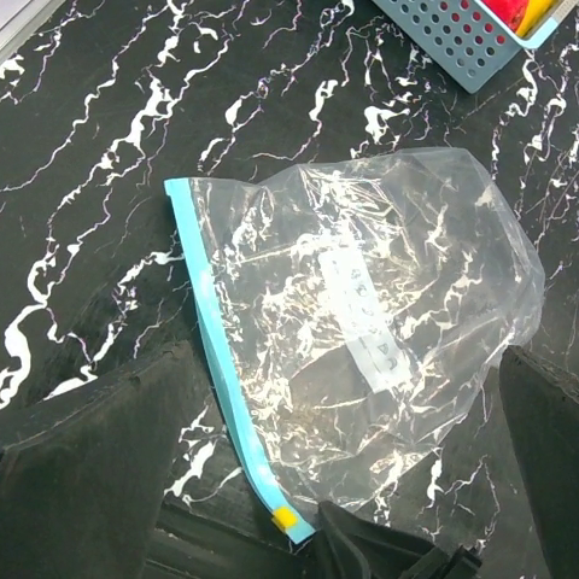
The blue basket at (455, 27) lies to the gripper's right.
In this image, the depth of the blue basket is roughly forty-eight centimetres.
